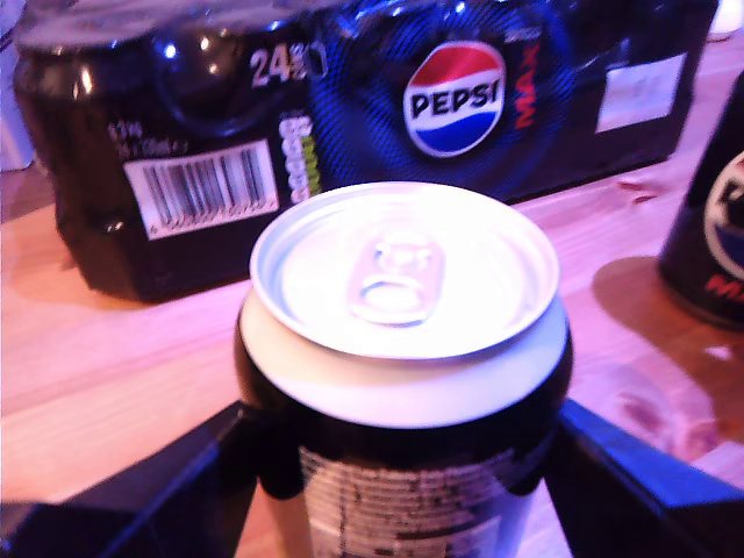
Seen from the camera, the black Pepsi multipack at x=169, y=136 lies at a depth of 21.9 centimeters.
